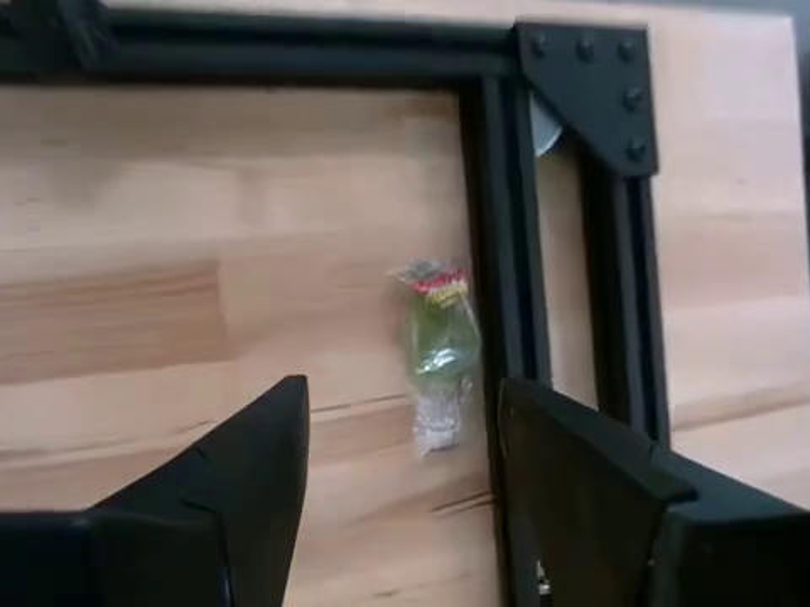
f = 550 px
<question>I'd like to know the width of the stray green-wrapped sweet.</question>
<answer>About 3.0 cm</answer>
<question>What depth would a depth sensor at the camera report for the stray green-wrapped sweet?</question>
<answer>About 22.1 cm</answer>
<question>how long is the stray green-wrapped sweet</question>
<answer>About 7.5 cm</answer>
